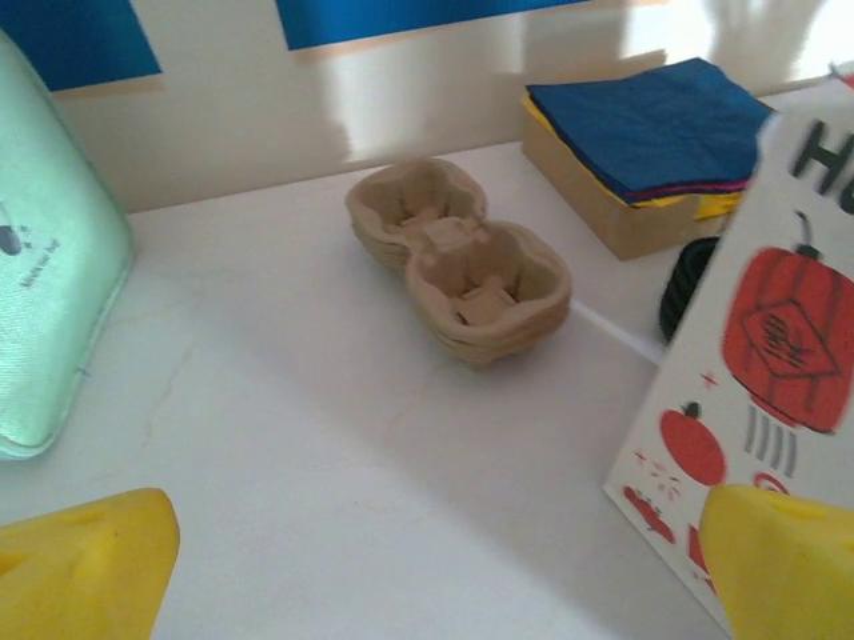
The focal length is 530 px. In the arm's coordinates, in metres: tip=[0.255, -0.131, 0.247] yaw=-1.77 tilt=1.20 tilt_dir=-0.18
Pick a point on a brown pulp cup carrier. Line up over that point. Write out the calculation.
Brown pulp cup carrier: pixel (490, 287)
Going straight down, the gripper lands: below the picture
Gap right in the picture ~ 0.034 m
Gap up in the picture ~ 0.265 m
Picture right, in the arm's axes = (cos(yaw), sin(yaw)) = (cos(-1.77), sin(-1.77)) = (-0.198, -0.980)
Picture up, in the arm's axes = (-sin(yaw), cos(yaw)) = (0.980, -0.198)
Move = gap right * picture right + gap up * picture up = 0.034 * (-0.198, -0.980) + 0.265 * (0.980, -0.198) = (0.253, -0.086) m
New position = tip + move = (0.255, -0.131) + (0.253, -0.086) = (0.508, -0.217) m
Distance to move = sqrt(0.253**2 + (-0.086)**2) = 0.267 m
Lined up to begin with (within 0.02 m)? 0.267 >= 0.02, so no
